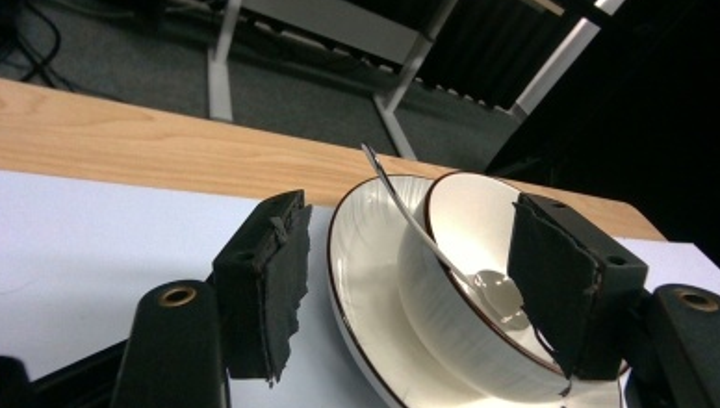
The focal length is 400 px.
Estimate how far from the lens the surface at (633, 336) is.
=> 0.2 feet.
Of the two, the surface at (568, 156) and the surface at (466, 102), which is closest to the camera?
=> The surface at (568, 156).
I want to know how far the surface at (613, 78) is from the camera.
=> 4.2 feet.
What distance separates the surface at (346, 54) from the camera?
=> 7.2 feet.
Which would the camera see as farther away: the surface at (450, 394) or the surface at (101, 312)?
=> The surface at (450, 394).
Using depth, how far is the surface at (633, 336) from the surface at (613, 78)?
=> 4.9 feet.
